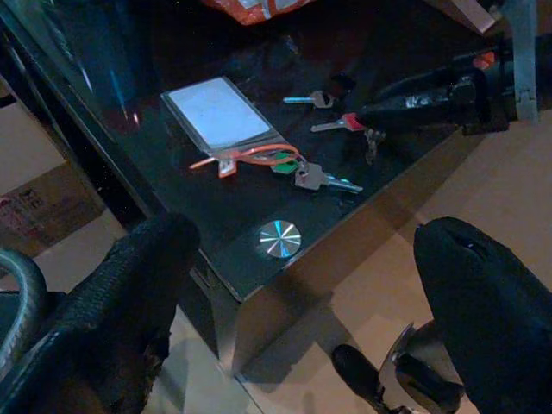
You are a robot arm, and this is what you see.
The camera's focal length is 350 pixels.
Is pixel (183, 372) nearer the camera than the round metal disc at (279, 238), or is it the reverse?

round metal disc at (279, 238)

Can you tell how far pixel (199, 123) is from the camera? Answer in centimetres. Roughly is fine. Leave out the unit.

30

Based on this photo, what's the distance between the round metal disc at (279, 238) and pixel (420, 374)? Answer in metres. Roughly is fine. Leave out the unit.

0.28

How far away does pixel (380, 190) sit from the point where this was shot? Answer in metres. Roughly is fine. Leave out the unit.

0.29

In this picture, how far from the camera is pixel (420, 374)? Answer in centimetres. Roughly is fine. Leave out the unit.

41

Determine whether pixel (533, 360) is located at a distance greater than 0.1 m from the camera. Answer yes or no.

no

